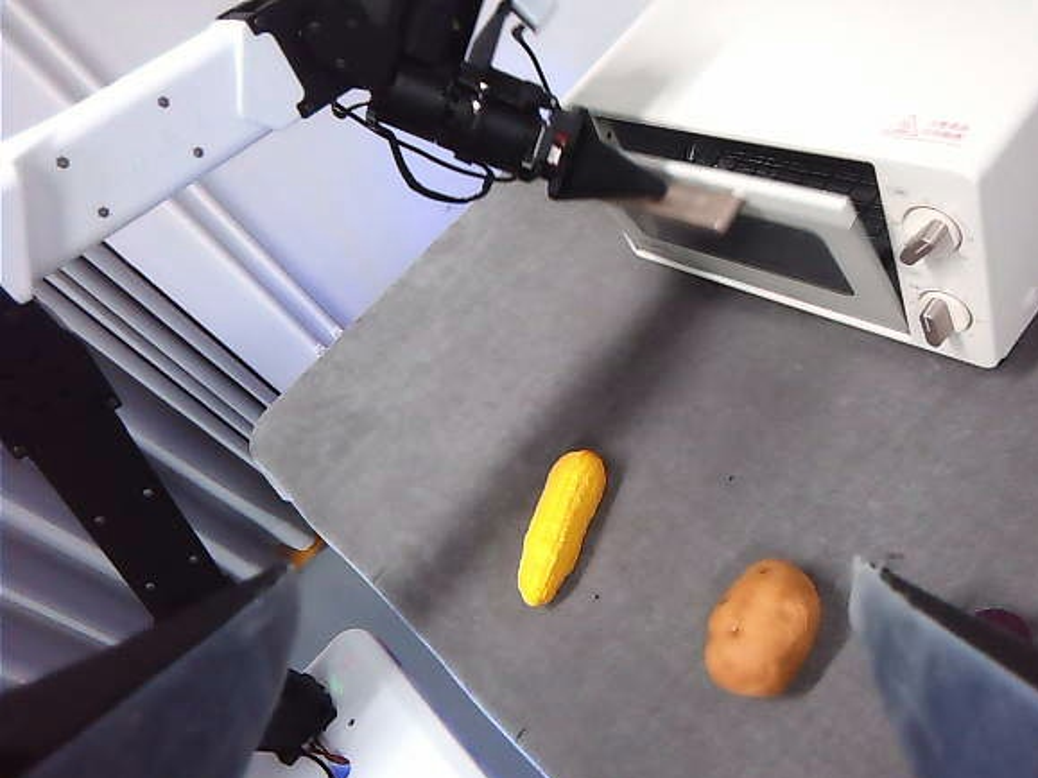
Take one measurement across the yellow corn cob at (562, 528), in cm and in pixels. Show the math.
Physical span ≈ 4.6 cm
Edges: (531, 516), (584, 537)
Apparent span = √((584 - 531)² + (537 - 516)²) = 57 px
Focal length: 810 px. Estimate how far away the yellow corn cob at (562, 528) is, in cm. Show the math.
Depth = focal length · physical span / apparent span = 810 · 4.6 / 57 = 65.4 cm
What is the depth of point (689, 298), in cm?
75.9
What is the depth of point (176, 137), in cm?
41.8
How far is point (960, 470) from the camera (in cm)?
55.7
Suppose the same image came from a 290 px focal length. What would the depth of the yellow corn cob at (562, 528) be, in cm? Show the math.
Depth = focal length · physical span / apparent span = 290 · 4.6 / 57 = 23.4 cm
